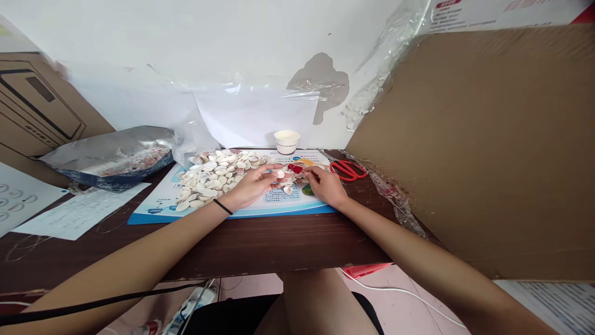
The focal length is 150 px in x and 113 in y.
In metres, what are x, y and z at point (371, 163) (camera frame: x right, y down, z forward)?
(0.215, -0.018, 0.420)

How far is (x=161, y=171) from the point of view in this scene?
0.371 metres

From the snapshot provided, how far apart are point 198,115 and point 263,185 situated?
0.291 m

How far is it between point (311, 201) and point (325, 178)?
0.075 m

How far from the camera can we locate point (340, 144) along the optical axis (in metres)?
0.501

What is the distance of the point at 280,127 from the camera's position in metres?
0.423

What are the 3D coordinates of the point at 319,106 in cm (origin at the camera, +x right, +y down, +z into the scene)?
(6.2, -20.8, 37.9)

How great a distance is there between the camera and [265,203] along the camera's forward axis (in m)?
0.305

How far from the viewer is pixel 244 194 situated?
0.261 m

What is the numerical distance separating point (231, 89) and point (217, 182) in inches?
10.98

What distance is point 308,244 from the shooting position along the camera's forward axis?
0.254 m

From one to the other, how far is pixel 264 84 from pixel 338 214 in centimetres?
40.9

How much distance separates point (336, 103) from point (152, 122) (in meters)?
0.478

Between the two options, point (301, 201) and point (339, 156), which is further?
point (339, 156)

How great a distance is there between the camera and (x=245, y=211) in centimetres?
28.2

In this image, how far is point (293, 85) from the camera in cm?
33.7

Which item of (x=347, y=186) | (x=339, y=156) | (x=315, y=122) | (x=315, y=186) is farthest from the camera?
(x=339, y=156)

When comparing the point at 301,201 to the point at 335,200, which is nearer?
the point at 335,200

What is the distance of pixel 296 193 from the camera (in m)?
0.339

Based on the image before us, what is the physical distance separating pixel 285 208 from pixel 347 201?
12.0 centimetres

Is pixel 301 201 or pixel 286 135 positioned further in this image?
pixel 286 135

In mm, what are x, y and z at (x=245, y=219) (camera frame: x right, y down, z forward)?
(-94, 127, 276)

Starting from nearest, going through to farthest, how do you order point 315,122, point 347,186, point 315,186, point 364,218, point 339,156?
1. point 364,218
2. point 315,186
3. point 347,186
4. point 315,122
5. point 339,156
